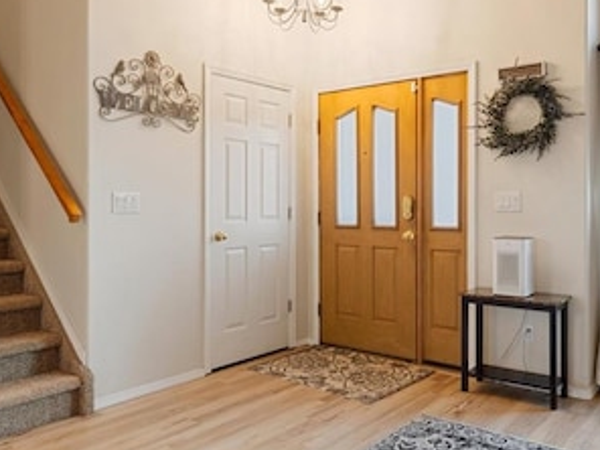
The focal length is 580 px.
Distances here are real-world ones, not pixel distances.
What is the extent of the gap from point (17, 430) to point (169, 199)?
1.58 m

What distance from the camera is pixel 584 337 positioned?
347 cm

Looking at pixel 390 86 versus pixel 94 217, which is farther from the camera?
pixel 390 86

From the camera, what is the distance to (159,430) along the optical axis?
10.7 feet

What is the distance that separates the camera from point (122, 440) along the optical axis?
10.3 feet

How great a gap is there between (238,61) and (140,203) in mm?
1346

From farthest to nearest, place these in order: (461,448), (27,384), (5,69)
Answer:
1. (5,69)
2. (27,384)
3. (461,448)

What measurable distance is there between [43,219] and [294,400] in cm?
196

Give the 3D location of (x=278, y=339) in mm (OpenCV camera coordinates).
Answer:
(-149, 938, 4821)

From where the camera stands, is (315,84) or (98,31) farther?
(315,84)

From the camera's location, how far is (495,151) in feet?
12.6

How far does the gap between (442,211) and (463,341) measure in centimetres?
99

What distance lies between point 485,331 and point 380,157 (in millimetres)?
1552

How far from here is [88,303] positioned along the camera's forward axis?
3601 millimetres

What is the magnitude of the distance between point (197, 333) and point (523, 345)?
2255mm

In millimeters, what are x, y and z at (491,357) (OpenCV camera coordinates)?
(1344, 923, 3913)

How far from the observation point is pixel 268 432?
3.16 metres

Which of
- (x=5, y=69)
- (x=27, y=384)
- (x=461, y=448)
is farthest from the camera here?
(x=5, y=69)

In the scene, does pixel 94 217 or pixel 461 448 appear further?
pixel 94 217

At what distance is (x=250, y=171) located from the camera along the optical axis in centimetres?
455

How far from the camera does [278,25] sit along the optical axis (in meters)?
4.72

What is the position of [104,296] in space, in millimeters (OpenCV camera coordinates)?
(-1150, 431, 3657)

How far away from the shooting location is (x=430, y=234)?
4.24 metres
